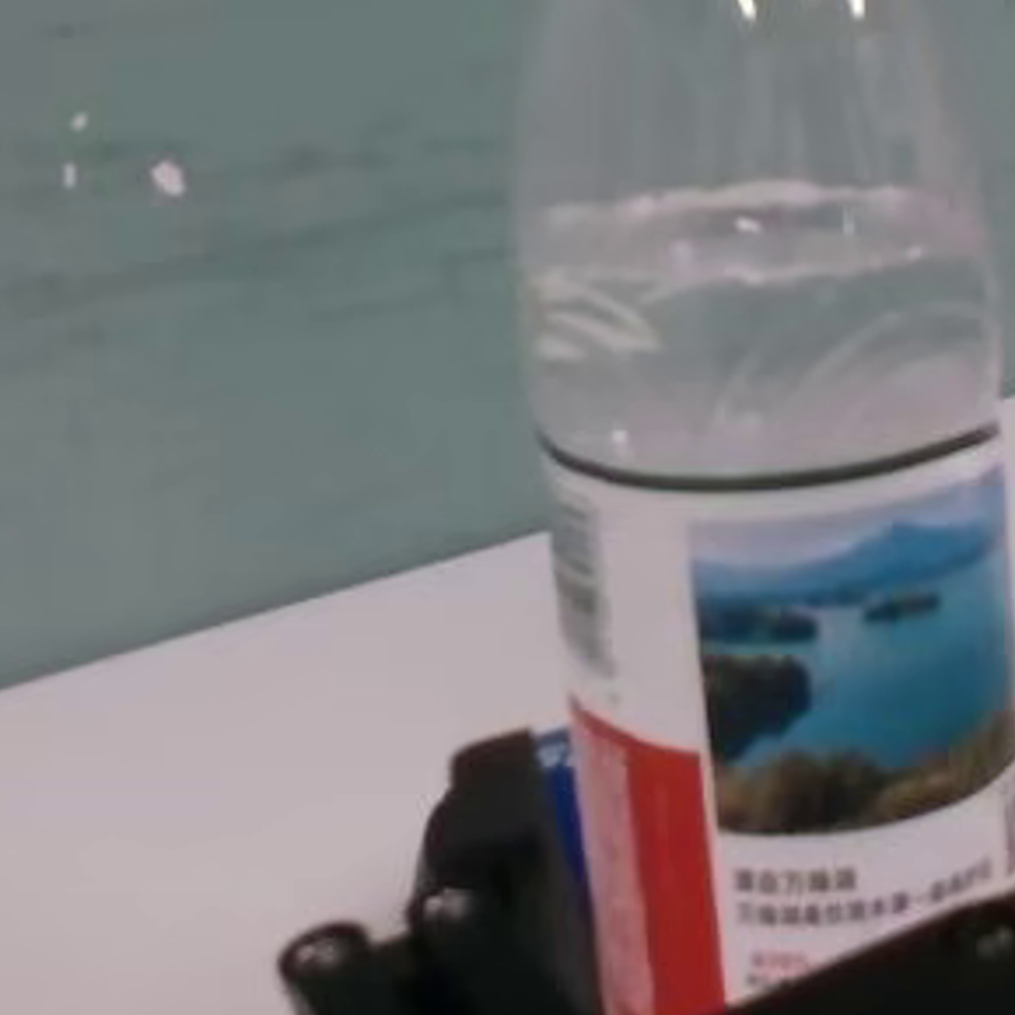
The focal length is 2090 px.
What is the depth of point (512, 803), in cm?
19.2
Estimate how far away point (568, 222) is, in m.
0.265
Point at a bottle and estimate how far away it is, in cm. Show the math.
Pixel: (750, 246)
Edge pixels: (527, 355), (993, 297)
Apparent size = √((993 − 527)² + (355 − 297)²) = 470 px
Real size ≈ 5.9 cm
Distance from the camera = focal length × real size ÷ apparent size = 2090 × 5.9 ÷ 470 = 26.2 cm
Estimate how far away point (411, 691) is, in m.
0.514
